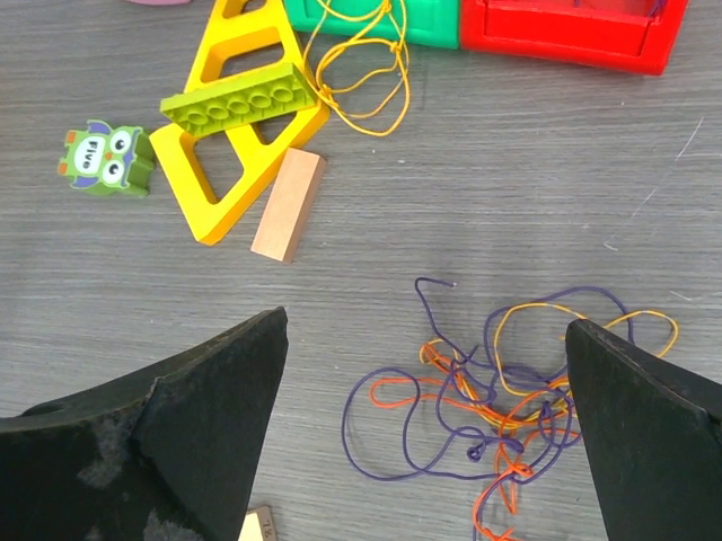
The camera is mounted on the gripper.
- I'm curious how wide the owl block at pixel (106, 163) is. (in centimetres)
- It measures about 6.8 centimetres.
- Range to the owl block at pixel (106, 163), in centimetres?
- It's roughly 35.6 centimetres from the lens.
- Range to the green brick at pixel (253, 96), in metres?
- Roughly 0.309 metres.
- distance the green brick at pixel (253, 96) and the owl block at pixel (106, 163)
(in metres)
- Around 0.138 metres, point to point.
